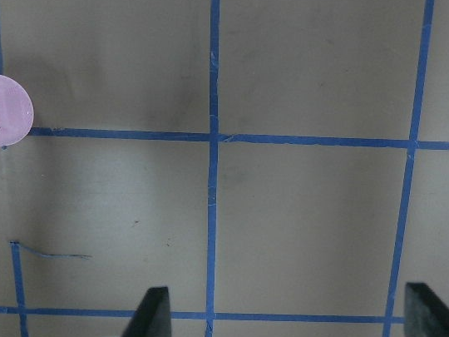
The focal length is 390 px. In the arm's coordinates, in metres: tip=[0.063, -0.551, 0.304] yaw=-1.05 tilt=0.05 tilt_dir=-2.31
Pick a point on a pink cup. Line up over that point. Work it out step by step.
Pink cup: at (9, 101)
Going straight down, the gripper lands at: (262, 161)
Error right in the image ≈ -0.268 m
Error up in the image ≈ 0.080 m
Image right, in the arm's axes = (cos(yaw), sin(yaw)) = (cos(-1.05), sin(-1.05)) = (0.498, -0.867)
Image up, in the arm's axes = (-sin(yaw), cos(yaw)) = (0.867, 0.498)
Move = error right · image right + error up · image up = -0.268 · (0.498, -0.867) + 0.080 · (0.867, 0.498) = (-0.064, 0.272) m
New position = tip + move = (0.063, -0.551) + (-0.064, 0.272) = (-0.001, -0.279) m
Distance to move = √((-0.064)² + 0.272²) = 0.279 m
Lined up before the move (within 0.02 m)? 0.279 ≥ 0.02, so no
